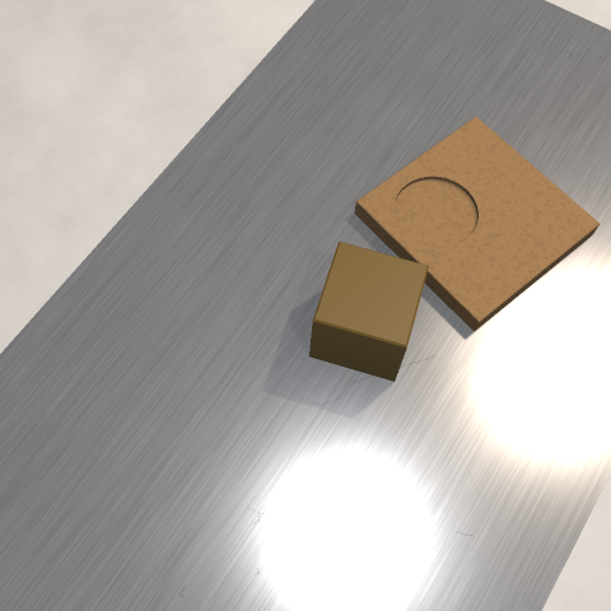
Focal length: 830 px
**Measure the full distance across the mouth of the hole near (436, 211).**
5 cm

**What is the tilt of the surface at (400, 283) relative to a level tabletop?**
0 deg

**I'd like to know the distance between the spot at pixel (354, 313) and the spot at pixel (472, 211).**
11 cm

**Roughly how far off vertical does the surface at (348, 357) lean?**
0 deg

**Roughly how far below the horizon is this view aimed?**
64 deg

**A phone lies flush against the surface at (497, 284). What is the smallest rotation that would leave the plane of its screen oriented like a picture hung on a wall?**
90 deg

